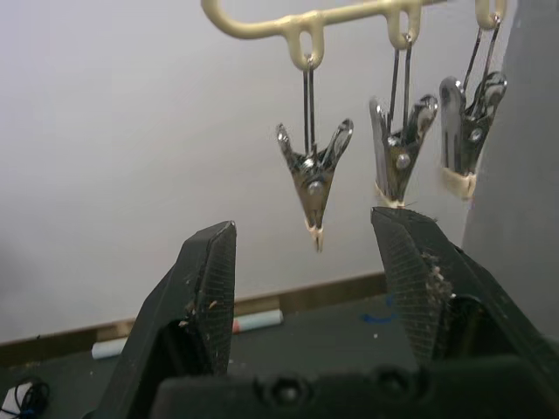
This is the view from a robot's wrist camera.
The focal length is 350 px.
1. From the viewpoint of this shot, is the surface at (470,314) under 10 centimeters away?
Yes.
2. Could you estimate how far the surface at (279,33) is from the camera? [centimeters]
15.6 centimeters.
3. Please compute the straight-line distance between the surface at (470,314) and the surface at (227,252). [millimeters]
60 millimeters.
